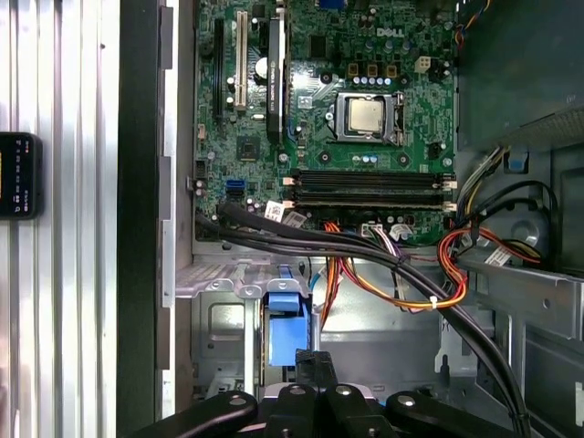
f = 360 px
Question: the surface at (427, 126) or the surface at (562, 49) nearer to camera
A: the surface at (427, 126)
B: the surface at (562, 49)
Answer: B

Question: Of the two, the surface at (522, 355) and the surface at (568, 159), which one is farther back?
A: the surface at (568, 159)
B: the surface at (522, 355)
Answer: A

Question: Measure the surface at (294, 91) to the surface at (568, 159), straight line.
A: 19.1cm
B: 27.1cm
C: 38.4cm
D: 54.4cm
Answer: B

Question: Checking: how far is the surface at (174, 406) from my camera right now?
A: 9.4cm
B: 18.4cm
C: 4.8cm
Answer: B

